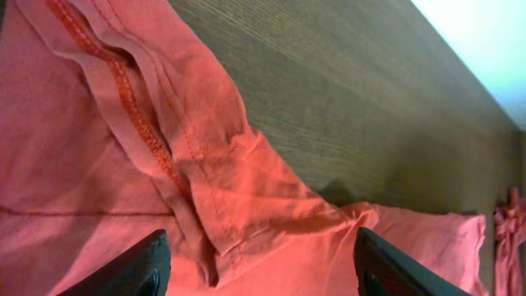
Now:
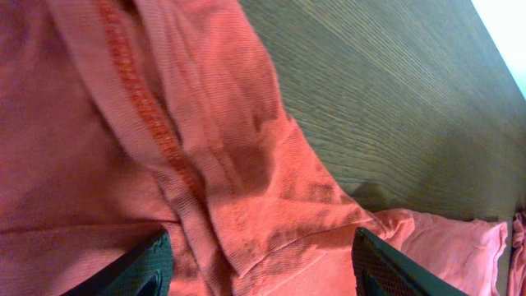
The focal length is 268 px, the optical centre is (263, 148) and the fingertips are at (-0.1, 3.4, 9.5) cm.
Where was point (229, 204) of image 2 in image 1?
[210, 200]
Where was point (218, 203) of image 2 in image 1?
[201, 199]
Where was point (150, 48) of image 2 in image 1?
[146, 89]
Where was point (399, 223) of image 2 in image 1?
[362, 214]
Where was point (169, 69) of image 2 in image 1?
[161, 103]
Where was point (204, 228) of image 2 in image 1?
[192, 218]
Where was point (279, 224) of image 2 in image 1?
[253, 215]
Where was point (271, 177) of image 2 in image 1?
[243, 178]
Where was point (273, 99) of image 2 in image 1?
[240, 118]
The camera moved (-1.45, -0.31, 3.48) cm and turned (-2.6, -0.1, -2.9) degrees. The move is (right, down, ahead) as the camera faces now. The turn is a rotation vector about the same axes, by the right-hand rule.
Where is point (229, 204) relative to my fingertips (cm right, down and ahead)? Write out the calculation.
In image 1: (210, 200)
Lens distortion: small
With the camera's turn undone = (210, 200) rotated by (2.6, 0.1, 2.9) degrees = (209, 185)
Disparity in x = 209 - 229 = -20 px
Pixels from centre = 209 - 263 = -54 px
Depth = (focal length * move right - pixels from centre * move ahead) / disparity = (268 * (-1.45) - (-54) * 3.48) / (-20) = (-388.6 - (-187.92)) / (-20) = -200.68 / (-20) = 10.0 cm
Right of the camera = (x - centre x) * depth / focal length = (229 - 263) * 10.0 / 268 = -1.3 cm
Down from the camera = (y - centre y) * depth / focal length = (204 - 148) * 10.0 / 268 = 2.1 cm
From the fingertips = (right, down, depth) - fingertips = (-1.3, 2.1, 10.0) - (-0.1, 3.4, 9.5) = (-1.2, -1.3, 0.5) cm
Would the fingertips close on that exact spot? maybe
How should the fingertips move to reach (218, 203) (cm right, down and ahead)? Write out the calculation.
In image 1: (201, 199)
Lens distortion: small
With the camera's turn undone = (201, 199) rotated by (2.6, 0.1, 2.9) degrees = (200, 183)
Disparity in y = 183 - 203 = -20 px
Pixels from centre = 183 - 148 = 35 px
Depth = (focal length * move down - pixels from centre * move ahead) / disparity = (268 * (-0.31) - 35 * 3.48) / (-20) = (-83.08 - 121.8) / (-20) = -204.88 / (-20) = 10.2 cm
Right of the camera = (x - centre x) * depth / focal length = (218 - 263) * 10.2 / 268 = -1.7 cm
Down from the camera = (y - centre y) * depth / focal length = (203 - 148) * 10.2 / 268 = 2.1 cm
From the fingertips = (right, down, depth) - fingertips = (-1.7, 2.1, 10.2) - (-0.1, 3.4, 9.5) = (-1.6, -1.3, 0.7) cm
Would the fingertips close on that exact spot? maybe
